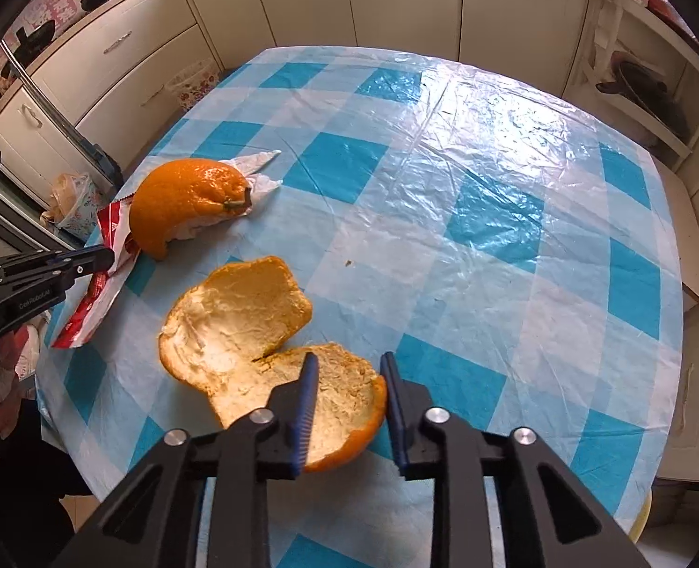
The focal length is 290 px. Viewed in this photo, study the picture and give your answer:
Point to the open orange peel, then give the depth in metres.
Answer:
(256, 347), 0.129 metres

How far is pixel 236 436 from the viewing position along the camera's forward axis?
6.5 cm

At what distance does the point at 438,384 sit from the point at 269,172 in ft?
0.555

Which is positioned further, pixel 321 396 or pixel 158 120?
pixel 158 120

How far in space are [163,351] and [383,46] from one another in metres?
1.112

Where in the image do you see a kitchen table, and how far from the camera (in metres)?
(490, 175), 0.159 metres

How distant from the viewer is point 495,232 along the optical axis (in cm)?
14.4

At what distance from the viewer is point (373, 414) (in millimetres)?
89

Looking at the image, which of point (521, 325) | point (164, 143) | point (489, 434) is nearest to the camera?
point (489, 434)

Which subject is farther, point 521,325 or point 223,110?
point 223,110

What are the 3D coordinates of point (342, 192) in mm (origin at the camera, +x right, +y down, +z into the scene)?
(-4, -56, 168)

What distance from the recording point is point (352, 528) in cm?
9.7

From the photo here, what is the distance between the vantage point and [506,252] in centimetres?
13.9

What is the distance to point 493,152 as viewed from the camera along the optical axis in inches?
6.54

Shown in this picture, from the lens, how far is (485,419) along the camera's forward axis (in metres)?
0.110

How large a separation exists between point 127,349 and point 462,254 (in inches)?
8.57

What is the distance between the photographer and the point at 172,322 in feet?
0.395

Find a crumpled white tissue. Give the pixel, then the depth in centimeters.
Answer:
[246, 164], 19.0 centimeters

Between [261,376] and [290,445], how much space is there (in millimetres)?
61

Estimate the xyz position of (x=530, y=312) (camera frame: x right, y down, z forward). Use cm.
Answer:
(9.2, 1.4, 12.5)
